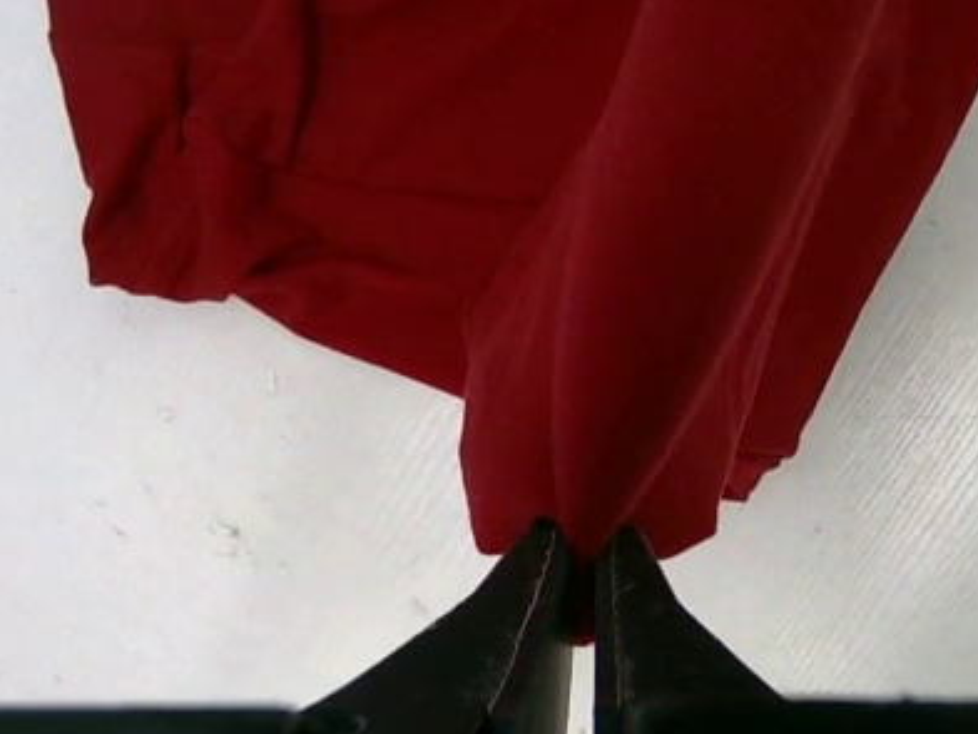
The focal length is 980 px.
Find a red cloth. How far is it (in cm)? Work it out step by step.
Location: (566, 118)
Edge pixels: (93, 186), (926, 186)
Size in pixels = 926 − 93 = 833 px
Real size ≈ 27.0 cm
Depth = focal length × real size ÷ size in pixels = 980 × 27.0 ÷ 833 = 31.8 cm
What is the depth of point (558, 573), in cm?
12.8
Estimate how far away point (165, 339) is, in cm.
33.7
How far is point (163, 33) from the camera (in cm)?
30.6
